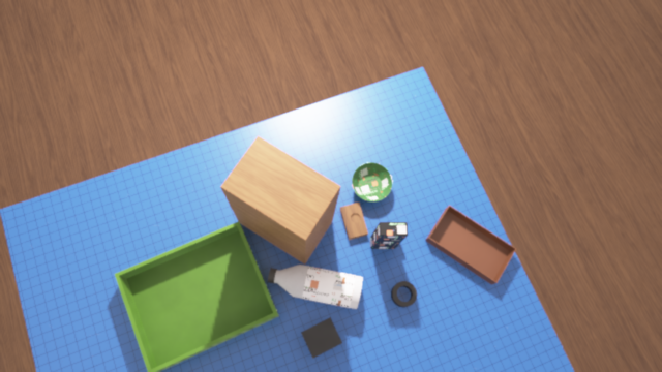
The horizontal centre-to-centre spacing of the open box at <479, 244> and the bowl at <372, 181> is 247 millimeters.
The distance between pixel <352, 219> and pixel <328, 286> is 165 millimeters.
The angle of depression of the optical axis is 73 degrees.
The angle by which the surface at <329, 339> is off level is 0 degrees.
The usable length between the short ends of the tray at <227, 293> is 244 millimeters.
